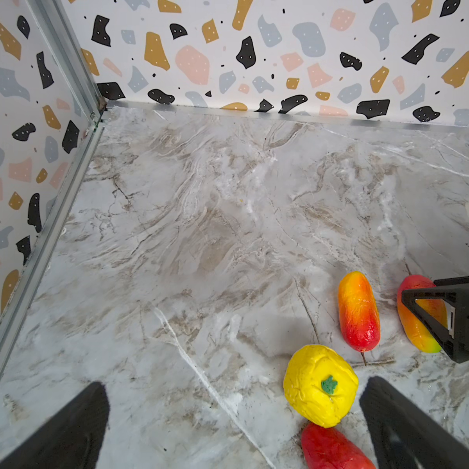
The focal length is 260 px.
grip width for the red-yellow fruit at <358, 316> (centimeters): 4.0
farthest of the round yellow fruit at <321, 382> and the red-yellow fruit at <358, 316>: red-yellow fruit
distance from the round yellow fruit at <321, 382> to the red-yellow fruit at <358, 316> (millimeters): 93
